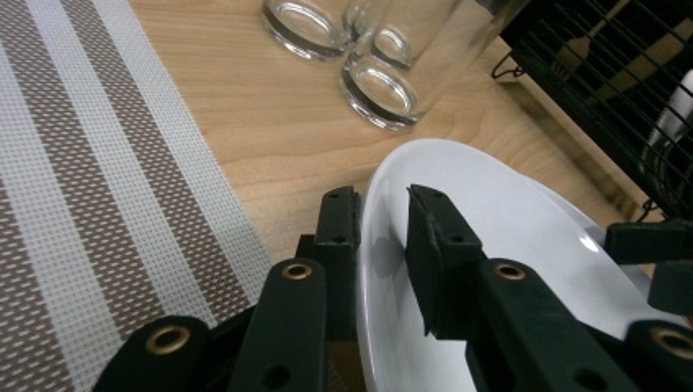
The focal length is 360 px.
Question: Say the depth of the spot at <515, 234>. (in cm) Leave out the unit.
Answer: 19.0

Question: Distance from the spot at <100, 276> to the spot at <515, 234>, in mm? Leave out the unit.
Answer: 184

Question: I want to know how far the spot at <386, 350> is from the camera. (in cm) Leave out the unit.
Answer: 7.6

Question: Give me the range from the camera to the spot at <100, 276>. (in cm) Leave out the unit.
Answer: 9.5

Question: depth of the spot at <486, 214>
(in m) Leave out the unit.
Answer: 0.183

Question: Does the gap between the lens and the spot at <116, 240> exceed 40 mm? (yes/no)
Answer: yes

